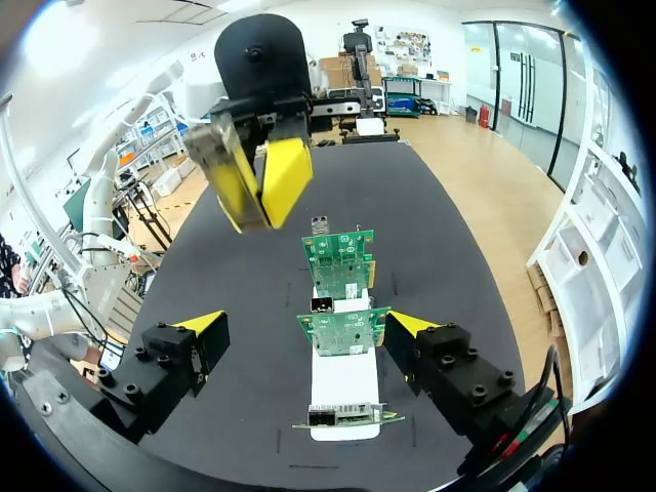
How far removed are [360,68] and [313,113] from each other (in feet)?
7.52

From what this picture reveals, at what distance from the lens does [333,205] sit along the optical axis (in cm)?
46.4

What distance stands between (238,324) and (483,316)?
1.227 feet

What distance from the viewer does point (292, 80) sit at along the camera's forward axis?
131 mm

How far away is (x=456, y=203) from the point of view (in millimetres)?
1461

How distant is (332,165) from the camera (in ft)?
1.94

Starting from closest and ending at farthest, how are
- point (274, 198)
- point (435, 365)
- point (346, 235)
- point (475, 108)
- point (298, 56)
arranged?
point (435, 365)
point (274, 198)
point (298, 56)
point (346, 235)
point (475, 108)

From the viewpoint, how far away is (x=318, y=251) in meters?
0.21

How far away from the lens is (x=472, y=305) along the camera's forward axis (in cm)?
25.0

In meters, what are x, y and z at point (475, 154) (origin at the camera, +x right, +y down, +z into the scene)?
(2.011, -1.054, 1.990)

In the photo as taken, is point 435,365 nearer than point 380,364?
Yes

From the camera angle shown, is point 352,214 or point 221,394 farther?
point 352,214

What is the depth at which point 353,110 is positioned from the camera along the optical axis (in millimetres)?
140

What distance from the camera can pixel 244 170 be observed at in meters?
0.07

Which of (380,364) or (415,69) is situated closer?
(380,364)

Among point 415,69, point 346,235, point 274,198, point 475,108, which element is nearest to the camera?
point 274,198

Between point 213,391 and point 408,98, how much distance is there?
415.7 centimetres

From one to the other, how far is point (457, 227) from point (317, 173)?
378 mm

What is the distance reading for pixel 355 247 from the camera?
0.669 ft

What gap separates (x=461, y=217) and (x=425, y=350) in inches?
16.62

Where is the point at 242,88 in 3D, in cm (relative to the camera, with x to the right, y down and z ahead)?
(-5.6, -11.8, 13.3)

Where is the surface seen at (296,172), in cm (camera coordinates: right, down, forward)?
(-0.8, -3.1, 9.9)

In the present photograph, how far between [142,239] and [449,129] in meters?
4.50
